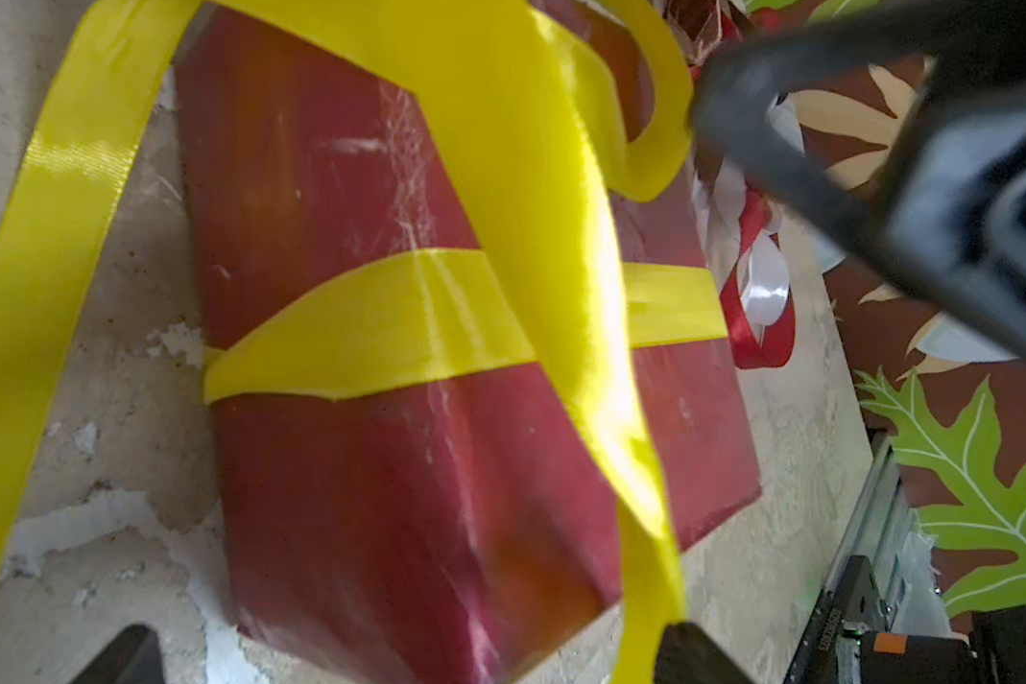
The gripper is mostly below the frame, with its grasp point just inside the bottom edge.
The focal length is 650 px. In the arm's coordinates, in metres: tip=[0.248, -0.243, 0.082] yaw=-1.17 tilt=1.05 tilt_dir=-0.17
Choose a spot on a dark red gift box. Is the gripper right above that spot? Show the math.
Dark red gift box: pixel (420, 508)
Spot straight below the gripper: (413, 660)
Offset right in the image ≈ -0.001 m
Offset up in the image ≈ 0.020 m
Image right, in the arm's axes = (cos(yaw), sin(yaw)) = (cos(-1.17), sin(-1.17)) = (0.390, -0.921)
Image up, in the arm's axes = (-sin(yaw), cos(yaw)) = (0.921, 0.390)
Move = offset right * image right + offset up * image up = -0.001 * (0.390, -0.921) + 0.020 * (0.921, 0.390) = (0.018, 0.009) m
Target = tip + move = (0.248, -0.243) + (0.018, 0.009) = (0.266, -0.234) m
Length of the move = sqrt(0.018^2 + 0.009^2) = 0.02012 m
Lined up (within 0.02 m)? 0.02012 >= 0.02, so no
